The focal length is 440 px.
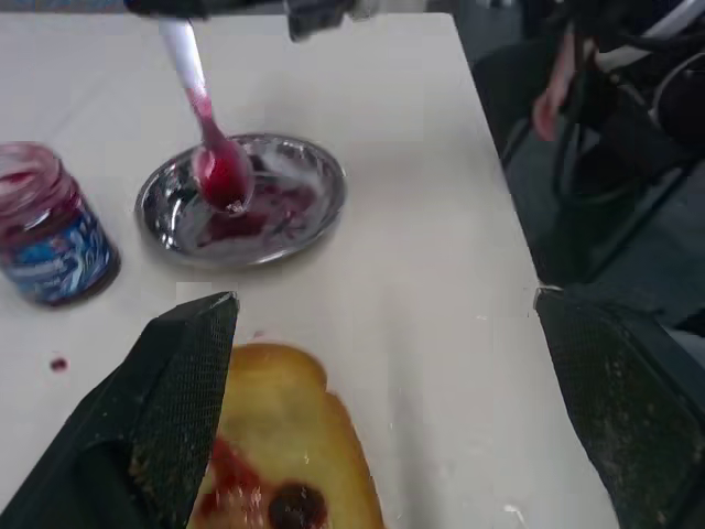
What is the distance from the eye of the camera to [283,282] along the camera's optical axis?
0.262 m

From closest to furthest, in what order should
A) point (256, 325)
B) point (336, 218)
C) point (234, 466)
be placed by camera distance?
point (234, 466)
point (256, 325)
point (336, 218)

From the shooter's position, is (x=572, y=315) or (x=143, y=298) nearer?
(x=572, y=315)

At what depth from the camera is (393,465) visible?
191mm

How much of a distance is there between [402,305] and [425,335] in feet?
0.075

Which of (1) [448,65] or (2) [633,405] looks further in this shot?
(1) [448,65]

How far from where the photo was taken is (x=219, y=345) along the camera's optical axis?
0.089 metres

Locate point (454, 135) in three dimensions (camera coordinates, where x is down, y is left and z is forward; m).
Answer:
(-0.110, -0.087, 0.367)

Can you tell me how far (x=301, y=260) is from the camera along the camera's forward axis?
0.898ft

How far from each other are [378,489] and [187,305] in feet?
0.463

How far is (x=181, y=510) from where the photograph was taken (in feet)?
0.225

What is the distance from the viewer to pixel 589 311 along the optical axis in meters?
0.081

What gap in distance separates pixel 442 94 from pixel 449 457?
0.335 m

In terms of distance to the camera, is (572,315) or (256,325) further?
(256,325)

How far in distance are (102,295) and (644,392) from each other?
0.270m

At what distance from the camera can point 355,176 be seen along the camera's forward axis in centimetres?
32.8

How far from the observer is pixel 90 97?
417 mm

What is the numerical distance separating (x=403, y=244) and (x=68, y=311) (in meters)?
0.202

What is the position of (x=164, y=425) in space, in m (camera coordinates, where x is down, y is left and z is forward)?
(0.023, 0.027, 0.064)

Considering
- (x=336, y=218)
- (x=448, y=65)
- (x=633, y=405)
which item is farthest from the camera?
(x=448, y=65)

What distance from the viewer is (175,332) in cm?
7.3

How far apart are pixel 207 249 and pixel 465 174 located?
194 millimetres

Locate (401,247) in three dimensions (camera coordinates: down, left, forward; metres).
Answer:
(-0.012, -0.033, 0.280)
